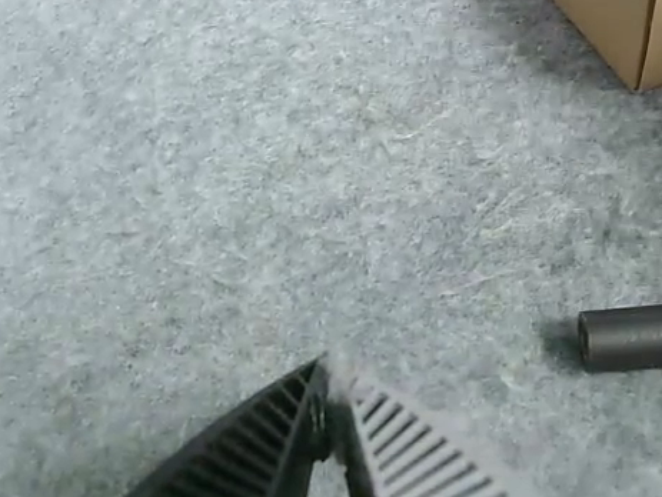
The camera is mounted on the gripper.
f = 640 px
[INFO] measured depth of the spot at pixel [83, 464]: 21.1 cm.
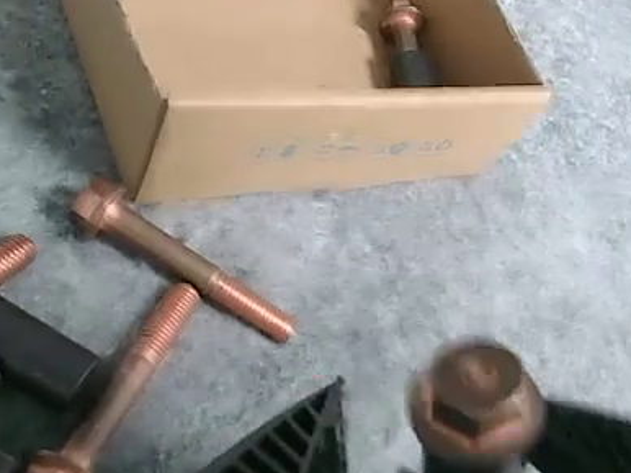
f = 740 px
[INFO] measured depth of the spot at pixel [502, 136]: 28.8 cm.
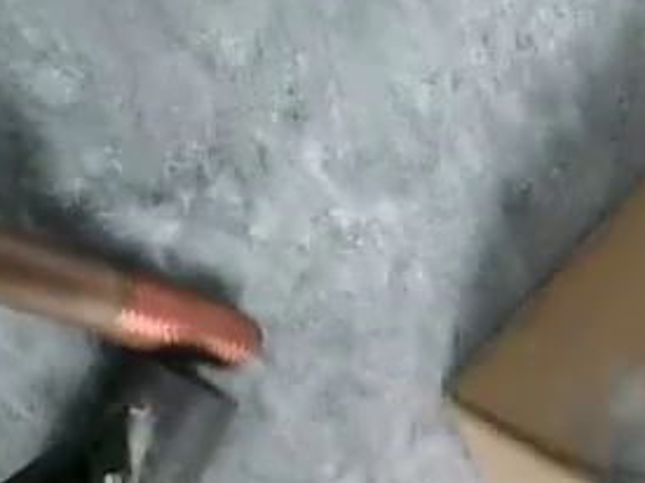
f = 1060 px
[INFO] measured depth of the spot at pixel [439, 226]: 18.5 cm.
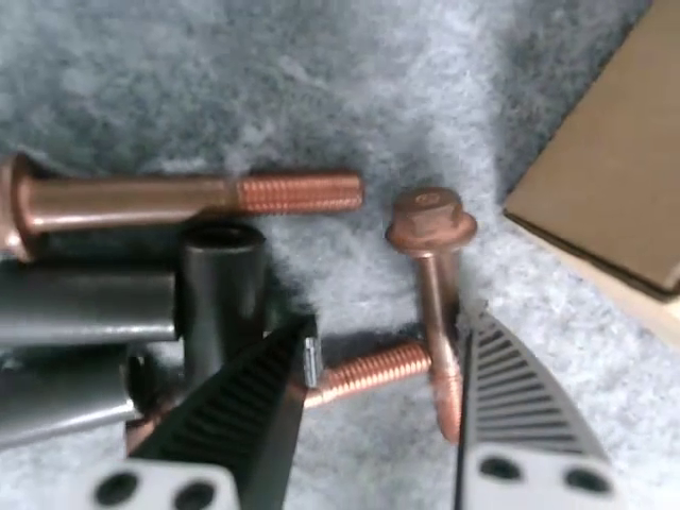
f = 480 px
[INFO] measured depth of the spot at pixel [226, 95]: 10.8 cm.
